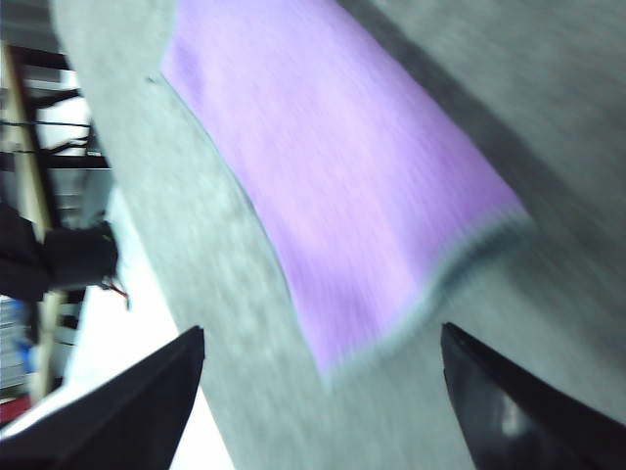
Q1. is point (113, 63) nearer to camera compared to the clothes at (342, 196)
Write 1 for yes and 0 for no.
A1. 0

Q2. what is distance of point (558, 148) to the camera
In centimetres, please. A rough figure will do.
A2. around 13 cm

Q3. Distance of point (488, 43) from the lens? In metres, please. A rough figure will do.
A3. around 0.14 m

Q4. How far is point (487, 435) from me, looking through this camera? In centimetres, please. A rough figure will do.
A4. around 10 cm

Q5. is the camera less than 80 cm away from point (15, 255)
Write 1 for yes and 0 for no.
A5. 1

